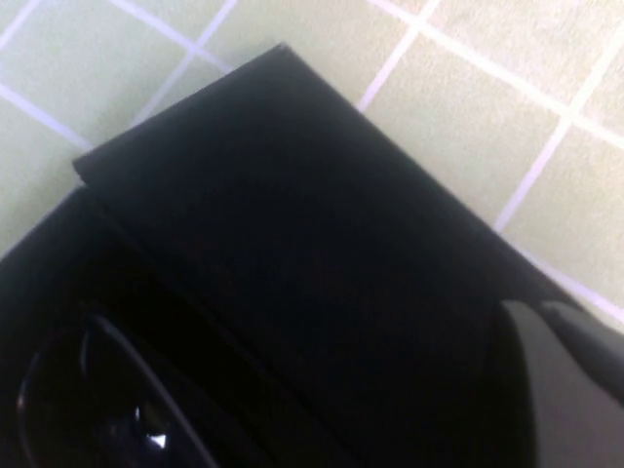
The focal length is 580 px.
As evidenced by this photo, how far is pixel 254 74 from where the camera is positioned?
0.151 meters

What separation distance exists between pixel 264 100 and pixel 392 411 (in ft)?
0.265

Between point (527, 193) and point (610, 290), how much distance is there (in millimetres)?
30

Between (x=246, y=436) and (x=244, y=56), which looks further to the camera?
(x=244, y=56)

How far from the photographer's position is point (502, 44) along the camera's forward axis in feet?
0.503

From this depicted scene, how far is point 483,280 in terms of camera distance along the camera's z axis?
13.5 cm

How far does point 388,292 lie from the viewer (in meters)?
0.135

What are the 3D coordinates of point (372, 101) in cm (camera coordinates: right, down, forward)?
(1.8, -3.6, 15.1)

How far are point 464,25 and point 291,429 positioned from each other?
11.0 cm

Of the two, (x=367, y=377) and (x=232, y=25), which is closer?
(x=367, y=377)

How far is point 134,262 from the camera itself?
13.8 cm

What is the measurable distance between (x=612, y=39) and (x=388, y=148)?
6.7cm

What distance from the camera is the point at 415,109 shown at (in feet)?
0.494

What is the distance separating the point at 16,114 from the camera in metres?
0.153

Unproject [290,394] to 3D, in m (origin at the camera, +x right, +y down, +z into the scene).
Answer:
(-0.003, 0.034, 0.129)

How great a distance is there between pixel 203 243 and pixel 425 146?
0.061m

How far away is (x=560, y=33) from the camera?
0.504ft

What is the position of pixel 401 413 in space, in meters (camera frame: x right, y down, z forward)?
(0.021, 0.037, 0.126)

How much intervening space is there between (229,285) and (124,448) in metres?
0.042

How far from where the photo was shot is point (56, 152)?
0.495 ft
